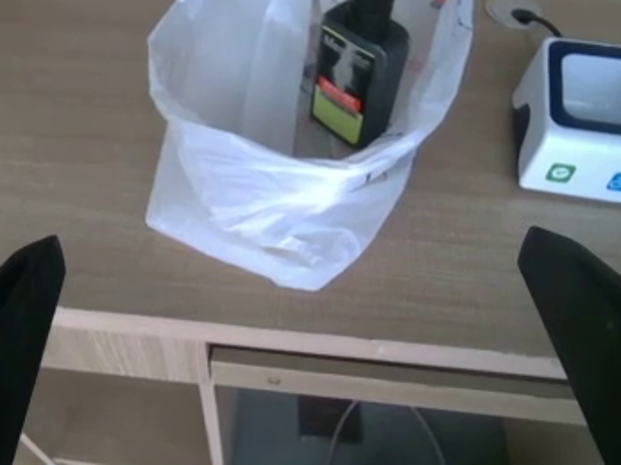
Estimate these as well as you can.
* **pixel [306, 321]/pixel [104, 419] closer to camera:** pixel [306, 321]
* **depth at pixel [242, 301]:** 395 millimeters
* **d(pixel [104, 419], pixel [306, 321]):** 635 millimeters
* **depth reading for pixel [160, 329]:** 392 millimeters
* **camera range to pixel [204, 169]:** 362 millimeters
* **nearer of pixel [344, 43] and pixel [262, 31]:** pixel [344, 43]
